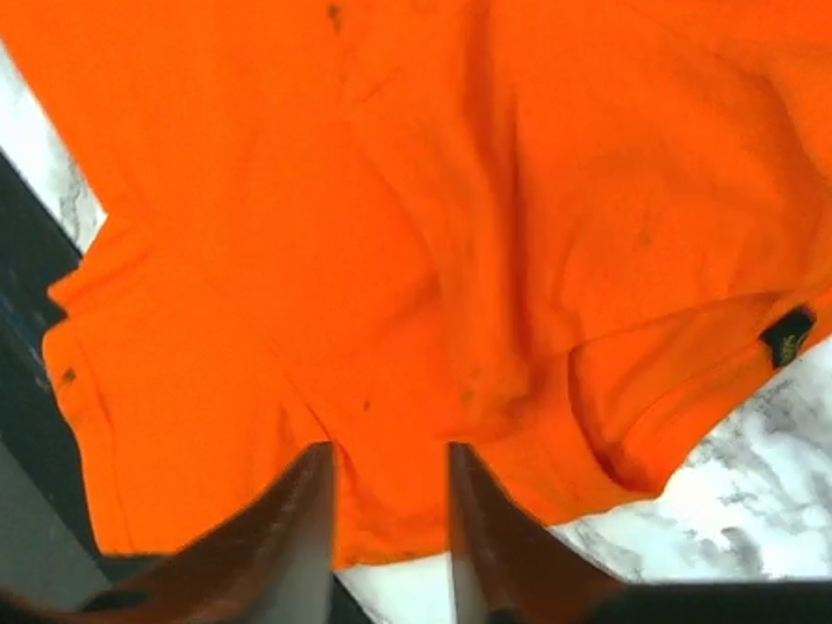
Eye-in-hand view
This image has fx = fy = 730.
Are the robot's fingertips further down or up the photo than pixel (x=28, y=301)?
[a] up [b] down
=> [b]
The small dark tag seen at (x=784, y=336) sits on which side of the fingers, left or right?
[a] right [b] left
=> [a]
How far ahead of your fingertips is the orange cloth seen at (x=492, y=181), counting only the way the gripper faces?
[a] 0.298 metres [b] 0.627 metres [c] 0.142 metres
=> [c]
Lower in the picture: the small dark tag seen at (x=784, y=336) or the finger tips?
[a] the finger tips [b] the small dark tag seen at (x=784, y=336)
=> [a]
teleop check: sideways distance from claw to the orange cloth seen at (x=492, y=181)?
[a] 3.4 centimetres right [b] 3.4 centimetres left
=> [a]
